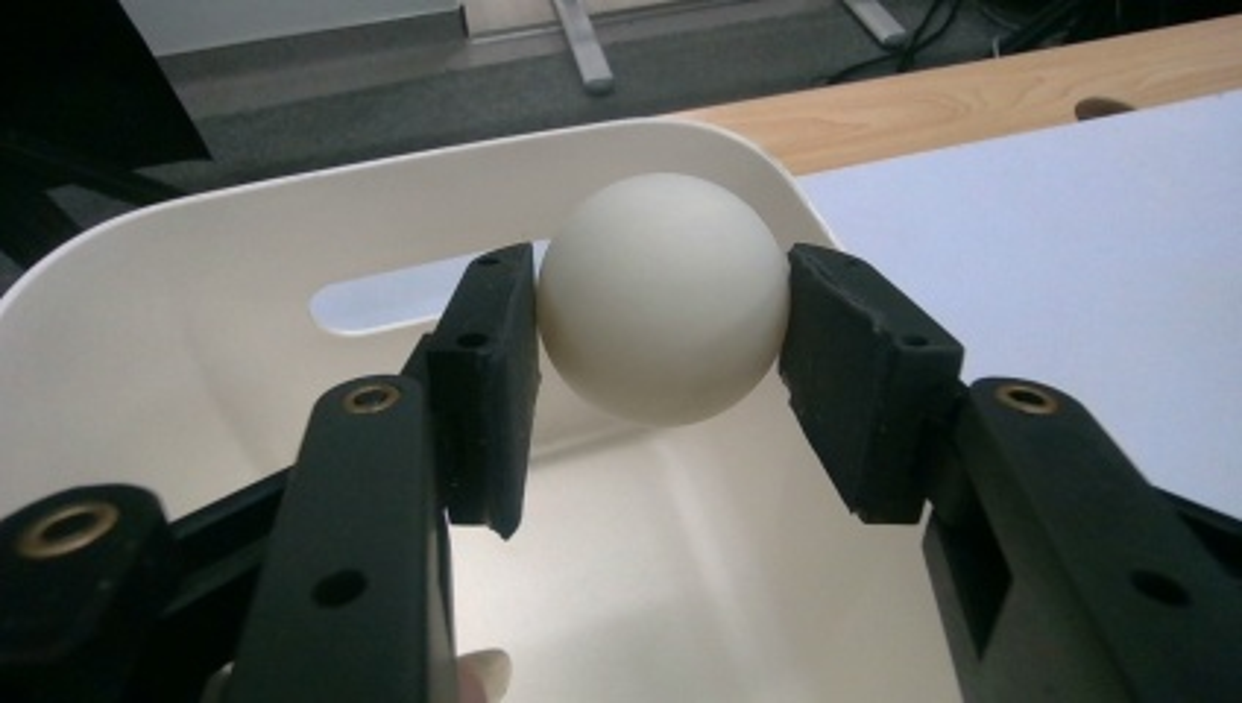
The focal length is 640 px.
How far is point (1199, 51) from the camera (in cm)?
49.6
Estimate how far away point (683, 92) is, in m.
1.514
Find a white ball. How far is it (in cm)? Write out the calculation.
Position in the image: (660, 335)
Opposite edges: (537, 298), (786, 298)
Apparent size = 786 − 537 = 249 px
Actual size ≈ 4.2 cm
Depth = focal length × actual size ÷ apparent size = 640 × 4.2 ÷ 249 = 10.8 cm
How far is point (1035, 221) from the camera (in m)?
0.353
